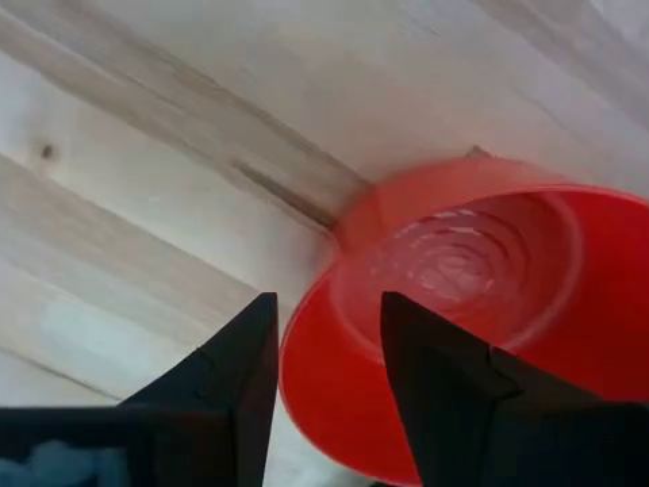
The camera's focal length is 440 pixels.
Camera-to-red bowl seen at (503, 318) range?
17.1 cm
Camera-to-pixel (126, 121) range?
13.0 cm
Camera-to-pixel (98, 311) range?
17.2 cm
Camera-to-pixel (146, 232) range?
15.2 cm
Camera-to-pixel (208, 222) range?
15.0 cm
